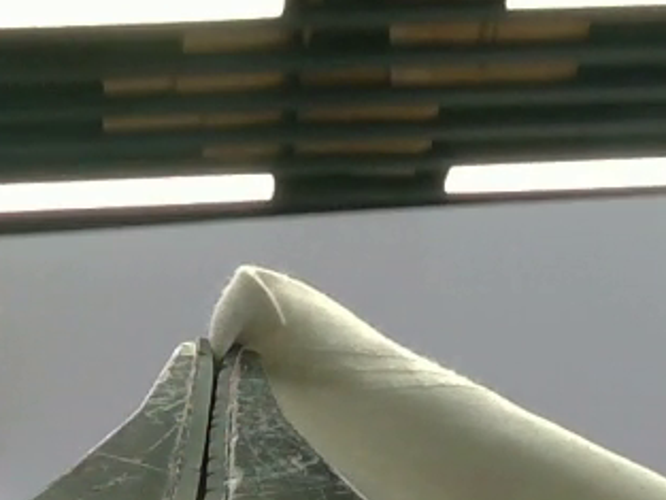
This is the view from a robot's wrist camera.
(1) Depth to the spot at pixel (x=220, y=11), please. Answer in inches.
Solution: 67.2 inches
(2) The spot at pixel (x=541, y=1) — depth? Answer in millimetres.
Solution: 1748 millimetres
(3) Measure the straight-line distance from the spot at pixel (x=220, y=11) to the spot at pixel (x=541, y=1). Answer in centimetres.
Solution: 65.5 centimetres
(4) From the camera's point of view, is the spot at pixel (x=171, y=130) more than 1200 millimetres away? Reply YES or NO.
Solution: YES
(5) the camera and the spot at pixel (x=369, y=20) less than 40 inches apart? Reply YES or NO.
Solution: NO
